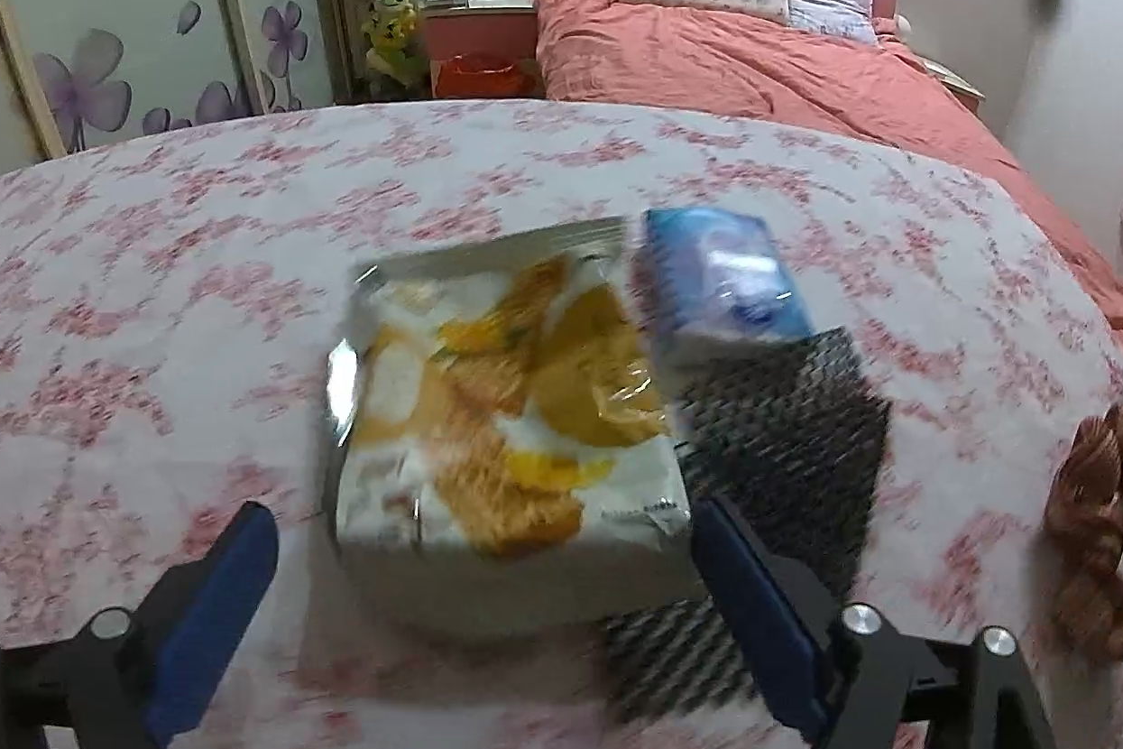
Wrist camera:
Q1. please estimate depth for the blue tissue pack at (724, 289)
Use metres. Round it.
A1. Around 0.18m

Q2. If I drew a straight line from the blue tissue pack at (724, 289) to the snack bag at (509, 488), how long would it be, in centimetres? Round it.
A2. Around 11cm

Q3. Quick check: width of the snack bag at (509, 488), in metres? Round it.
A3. Around 0.07m

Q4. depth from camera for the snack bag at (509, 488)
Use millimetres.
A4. Around 113mm

